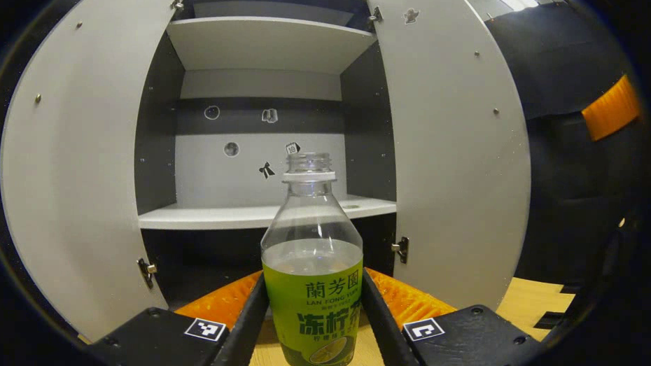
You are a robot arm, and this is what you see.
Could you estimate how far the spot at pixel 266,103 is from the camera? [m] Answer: 0.561 m
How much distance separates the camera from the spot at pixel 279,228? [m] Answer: 0.118 m
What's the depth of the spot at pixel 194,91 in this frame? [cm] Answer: 48.5 cm
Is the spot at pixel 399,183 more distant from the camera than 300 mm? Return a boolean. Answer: true
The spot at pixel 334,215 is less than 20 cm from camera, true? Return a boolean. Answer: true
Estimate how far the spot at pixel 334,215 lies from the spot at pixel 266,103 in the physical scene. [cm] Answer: 54.2 cm
